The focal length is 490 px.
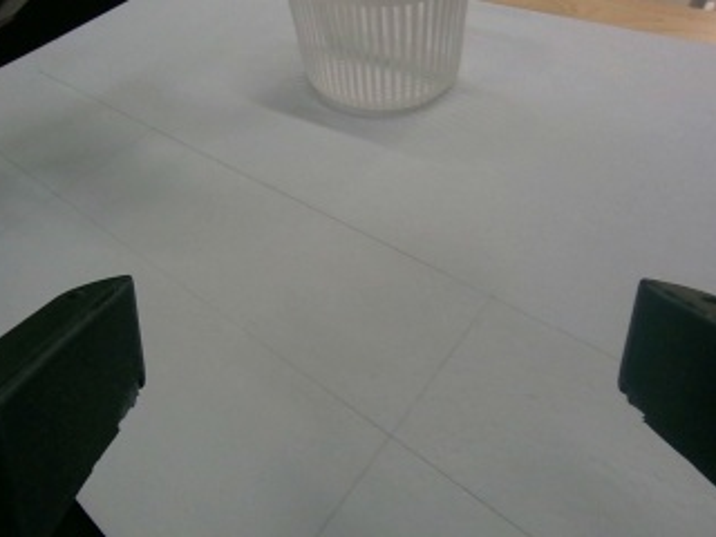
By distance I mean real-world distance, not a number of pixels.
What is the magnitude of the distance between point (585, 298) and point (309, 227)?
0.528 ft

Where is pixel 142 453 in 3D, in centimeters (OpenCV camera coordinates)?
(-10.3, 8.8, 22.5)

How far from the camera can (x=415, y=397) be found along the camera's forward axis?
0.23 m

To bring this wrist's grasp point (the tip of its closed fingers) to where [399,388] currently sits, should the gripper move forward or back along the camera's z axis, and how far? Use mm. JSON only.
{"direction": "forward", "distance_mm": 122}

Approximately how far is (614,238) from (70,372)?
0.28m

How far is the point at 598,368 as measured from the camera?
0.763 ft

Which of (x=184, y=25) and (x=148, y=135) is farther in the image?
(x=184, y=25)

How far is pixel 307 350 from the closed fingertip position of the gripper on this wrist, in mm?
147

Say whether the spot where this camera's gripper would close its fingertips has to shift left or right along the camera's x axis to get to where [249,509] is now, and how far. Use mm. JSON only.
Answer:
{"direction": "left", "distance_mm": 50}

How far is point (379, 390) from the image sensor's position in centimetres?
23.5

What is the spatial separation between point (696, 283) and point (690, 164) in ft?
0.31

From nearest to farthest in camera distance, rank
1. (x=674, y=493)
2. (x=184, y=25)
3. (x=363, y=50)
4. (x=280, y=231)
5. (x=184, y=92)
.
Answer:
(x=674, y=493) → (x=280, y=231) → (x=363, y=50) → (x=184, y=92) → (x=184, y=25)

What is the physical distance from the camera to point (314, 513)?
204 mm

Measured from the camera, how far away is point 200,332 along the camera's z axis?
10.42 inches

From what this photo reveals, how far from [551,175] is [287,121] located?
19.7 cm

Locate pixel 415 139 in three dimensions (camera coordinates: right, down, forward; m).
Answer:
(0.040, -0.092, 0.349)

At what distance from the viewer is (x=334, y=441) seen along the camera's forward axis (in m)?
0.22

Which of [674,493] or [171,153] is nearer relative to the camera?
[674,493]

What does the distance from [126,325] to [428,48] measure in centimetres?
30.9

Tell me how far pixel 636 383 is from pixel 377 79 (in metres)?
0.30

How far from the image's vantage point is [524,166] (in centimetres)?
32.2

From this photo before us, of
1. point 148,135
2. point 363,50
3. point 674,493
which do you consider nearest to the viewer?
point 674,493

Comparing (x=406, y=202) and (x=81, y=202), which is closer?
(x=406, y=202)

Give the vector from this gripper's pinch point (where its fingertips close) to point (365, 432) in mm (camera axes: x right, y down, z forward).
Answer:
(0, 69, 110)

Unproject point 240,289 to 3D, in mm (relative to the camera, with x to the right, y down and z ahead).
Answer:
(-69, 12, 281)

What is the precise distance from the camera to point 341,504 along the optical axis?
8.07 inches

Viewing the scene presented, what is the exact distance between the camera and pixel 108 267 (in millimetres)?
301
